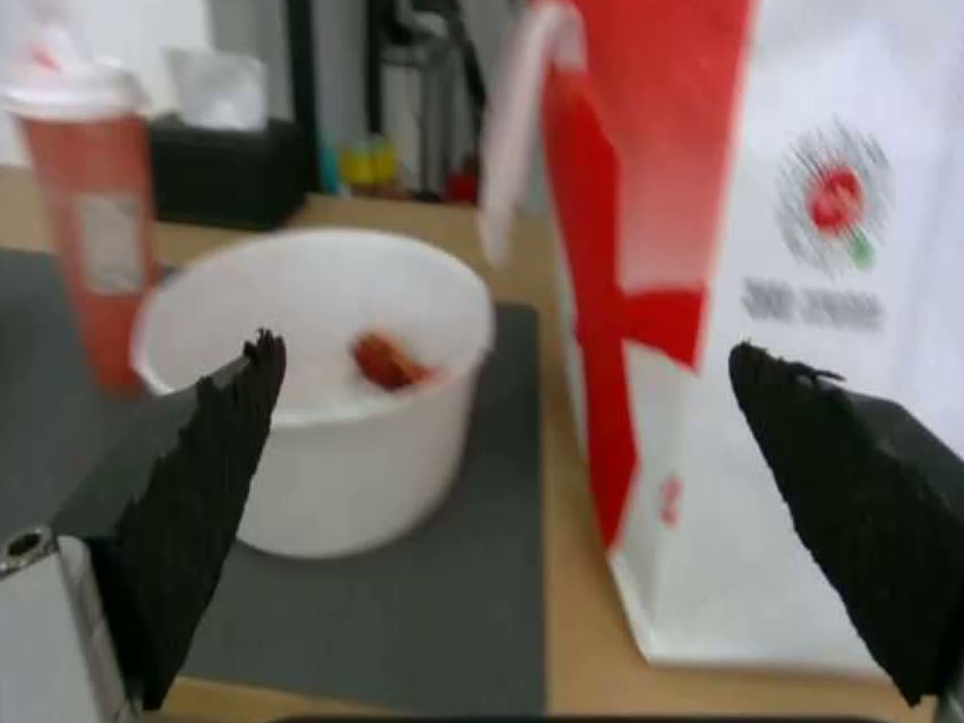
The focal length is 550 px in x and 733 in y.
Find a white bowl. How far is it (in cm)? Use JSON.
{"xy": [359, 462], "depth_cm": 31.3}
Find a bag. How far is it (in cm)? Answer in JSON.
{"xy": [774, 122], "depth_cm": 22.7}
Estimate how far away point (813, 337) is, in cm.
24.6
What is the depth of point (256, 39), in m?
0.950
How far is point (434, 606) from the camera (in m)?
0.333
